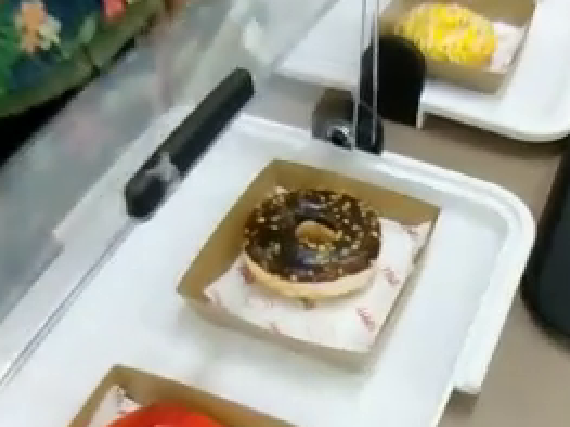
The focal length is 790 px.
Please report the distance between the lens and the chocolate sprinkled donut located at (313, 237). 53.7 cm
How far apart are the spot at pixel (521, 250) and the chocolate sprinkled donut located at (313, 237) in real space, point to point? 14.5 cm
What's the depth of the spot at pixel (230, 408) in this frame? 43.4 cm
Guess how far the spot at pixel (306, 87) is from the lens. 69.5 cm
Of the two, the spot at pixel (113, 180) and the spot at pixel (232, 280), which one is farther back? the spot at pixel (232, 280)
If I'm looking through this camera, how far away is the spot at pixel (521, 250)? 52.7 cm
What's the camera's distance to the spot at pixel (213, 133)? 33.3 cm
